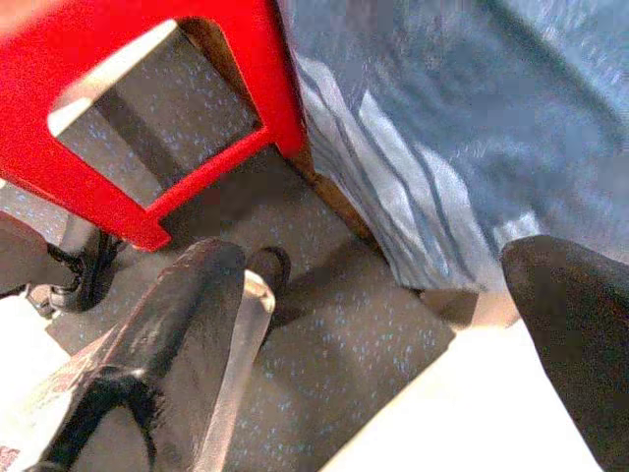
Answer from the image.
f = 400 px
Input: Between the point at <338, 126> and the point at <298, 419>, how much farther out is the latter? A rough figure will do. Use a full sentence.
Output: The range offset of the point at <298, 419> beyond the point at <338, 126> is 28 cm.
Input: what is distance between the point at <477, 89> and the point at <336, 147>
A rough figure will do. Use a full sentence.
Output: The straight-line distance between the point at <477, 89> and the point at <336, 147> is 22 cm.
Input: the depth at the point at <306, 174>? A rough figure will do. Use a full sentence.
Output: The camera sees the point at <306, 174> at a depth of 66 cm.
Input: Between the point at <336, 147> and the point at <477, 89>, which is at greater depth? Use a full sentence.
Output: Of the point at <336, 147> and the point at <477, 89>, the more distant from the viewpoint is the point at <336, 147>.
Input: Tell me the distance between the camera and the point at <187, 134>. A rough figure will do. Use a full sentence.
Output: The depth of the point at <187, 134> is 64 cm.
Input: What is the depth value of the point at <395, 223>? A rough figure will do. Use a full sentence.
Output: The point at <395, 223> has a depth from the camera of 40 cm.
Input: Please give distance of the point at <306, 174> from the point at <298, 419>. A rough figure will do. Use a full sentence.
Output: The distance from the point at <306, 174> to the point at <298, 419> is 40 cm.
